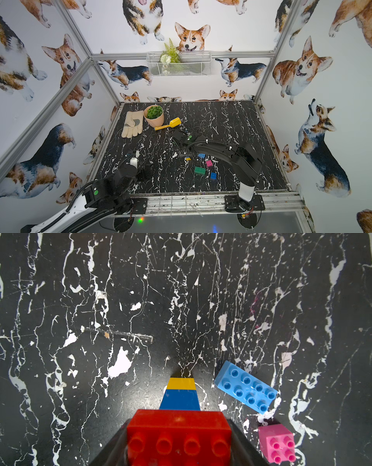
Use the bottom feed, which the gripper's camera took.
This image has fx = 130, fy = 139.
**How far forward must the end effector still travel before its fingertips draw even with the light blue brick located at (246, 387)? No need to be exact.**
The light blue brick located at (246, 387): 6 centimetres.

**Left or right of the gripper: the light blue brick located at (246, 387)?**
Right, as far as I can tell.

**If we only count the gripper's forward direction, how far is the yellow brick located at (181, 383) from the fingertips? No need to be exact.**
That'd be 6 centimetres.

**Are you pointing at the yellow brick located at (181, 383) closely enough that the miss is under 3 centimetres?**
yes

